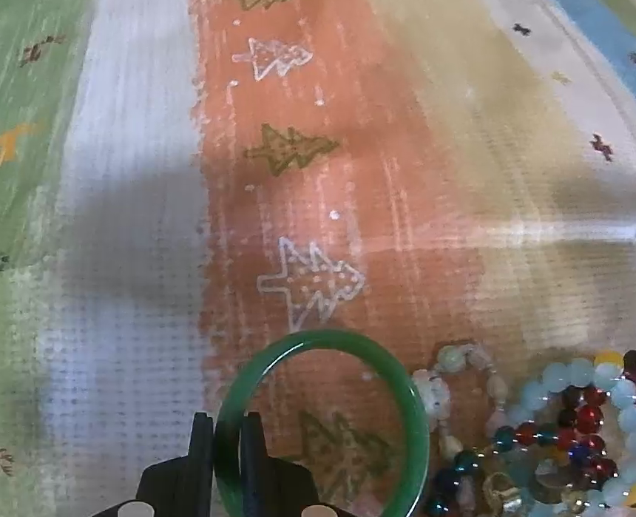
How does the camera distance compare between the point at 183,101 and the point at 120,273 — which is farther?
the point at 183,101

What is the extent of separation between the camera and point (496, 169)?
21.3 cm

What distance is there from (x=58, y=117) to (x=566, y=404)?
0.891 ft

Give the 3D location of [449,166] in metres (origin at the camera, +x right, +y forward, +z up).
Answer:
(0.064, 0.210, 0.045)

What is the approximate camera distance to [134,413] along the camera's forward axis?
0.141m

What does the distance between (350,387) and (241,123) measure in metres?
0.129

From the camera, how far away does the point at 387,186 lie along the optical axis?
200mm

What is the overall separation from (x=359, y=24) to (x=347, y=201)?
0.449ft

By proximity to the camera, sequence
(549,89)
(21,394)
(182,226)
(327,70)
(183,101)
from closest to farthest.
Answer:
1. (21,394)
2. (182,226)
3. (183,101)
4. (327,70)
5. (549,89)

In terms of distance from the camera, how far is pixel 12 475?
122 millimetres

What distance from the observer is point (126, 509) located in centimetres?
6.7

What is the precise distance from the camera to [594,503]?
13.7cm

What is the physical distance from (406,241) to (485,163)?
2.66 inches

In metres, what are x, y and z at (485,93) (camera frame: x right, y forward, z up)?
(0.100, 0.240, 0.096)

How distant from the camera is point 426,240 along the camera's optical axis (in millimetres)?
190

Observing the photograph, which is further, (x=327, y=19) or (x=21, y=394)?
(x=327, y=19)

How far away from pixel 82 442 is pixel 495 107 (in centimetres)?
25.8

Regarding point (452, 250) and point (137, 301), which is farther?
point (452, 250)

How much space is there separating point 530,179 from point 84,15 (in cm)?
28.2

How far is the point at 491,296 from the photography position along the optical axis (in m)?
0.182

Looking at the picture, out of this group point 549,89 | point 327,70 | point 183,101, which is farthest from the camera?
point 549,89

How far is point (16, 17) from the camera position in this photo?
9.59 inches

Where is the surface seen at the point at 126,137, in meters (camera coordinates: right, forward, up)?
(-0.087, 0.195, 0.059)
